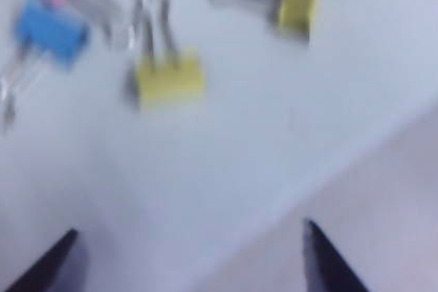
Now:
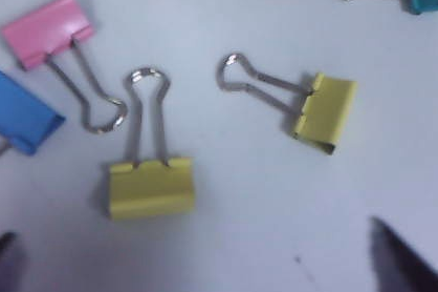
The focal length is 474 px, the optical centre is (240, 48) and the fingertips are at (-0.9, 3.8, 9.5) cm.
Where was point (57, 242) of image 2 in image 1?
[100, 128]
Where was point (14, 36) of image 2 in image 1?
out of view
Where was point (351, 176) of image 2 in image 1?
[326, 52]
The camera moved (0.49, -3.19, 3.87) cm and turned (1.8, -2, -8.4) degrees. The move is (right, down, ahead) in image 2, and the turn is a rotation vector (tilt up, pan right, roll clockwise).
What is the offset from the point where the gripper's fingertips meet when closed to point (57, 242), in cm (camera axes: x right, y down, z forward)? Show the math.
In image 1: (100, 128)
Lens distortion: small
With the camera's turn undone = (100, 128) rotated by (-1.8, 2, 8.4) degrees = (106, 122)
Disparity in y = 122 - 242 = -120 px
Pixels from centre = 122 - 48 = 74 px
Depth = (focal length · move down - pixels from centre · move ahead) / disparity = (474 · (-3.19) - 74 · 3.87) / (-120) = (-1512.06 - 286.38) / (-120) = -1798.44 / (-120) = 15.0 cm
Right of the camera = (x - centre x) · depth / focal length = (57 - 240) · 15.0 / 474 = -5.8 cm
Down from the camera = (y - centre y) · depth / focal length = (242 - 48) · 15.0 / 474 = 6.1 cm
Offset = (right, down, depth) - fingertips = (-5.8, 6.1, 15.0) - (-0.9, 3.8, 9.5) = (-4.9, 2.3, 5.5) cm
Between the fingers? no
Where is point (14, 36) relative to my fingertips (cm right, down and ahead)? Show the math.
In image 1: out of view, so can't triangulate
Depth by eye ≈ 15.8 cm
Right of the camera = (x - centre x) · depth / focal length = (14 - 240) · 15.8 / 474 = -7.5 cm
Down from the camera = (y - centre y) · depth / focal length = (36 - 48) · 15.8 / 474 = -0.4 cm
Offset = (right, down, depth) - fingertips = (-7.5, -0.4, 15.8) - (-0.9, 3.8, 9.5) = (-6.6, -4.2, 6.3) cm
Between the fingers? no
